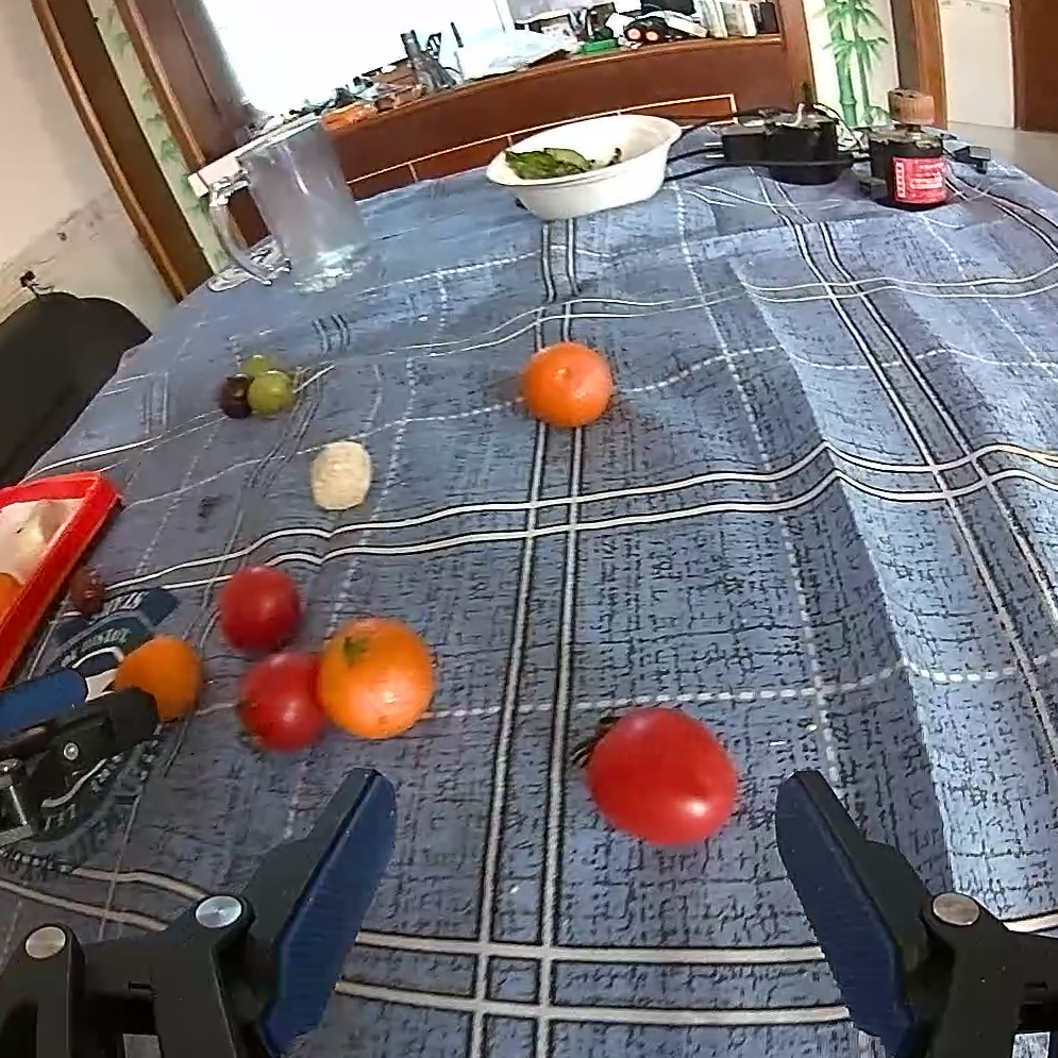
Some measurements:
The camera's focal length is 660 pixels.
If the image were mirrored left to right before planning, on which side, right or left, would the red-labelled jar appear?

Left

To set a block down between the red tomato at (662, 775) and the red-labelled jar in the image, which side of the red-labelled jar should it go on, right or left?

Left

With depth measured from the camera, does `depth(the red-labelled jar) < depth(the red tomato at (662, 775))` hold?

No

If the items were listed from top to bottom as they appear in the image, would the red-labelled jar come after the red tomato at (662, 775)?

No

